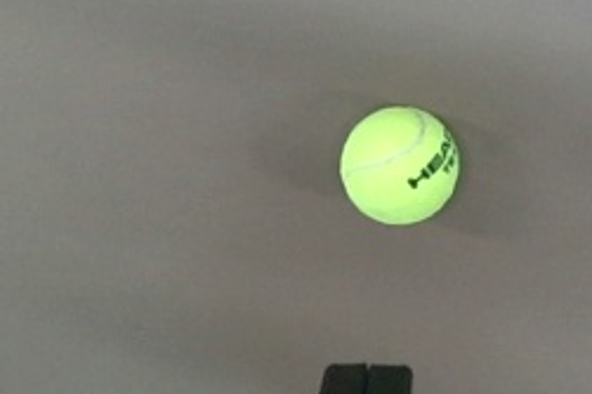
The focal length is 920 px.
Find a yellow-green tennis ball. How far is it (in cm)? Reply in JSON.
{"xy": [402, 161], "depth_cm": 46.5}
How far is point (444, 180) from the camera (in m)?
0.478
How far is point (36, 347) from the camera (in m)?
0.594
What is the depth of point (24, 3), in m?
0.546
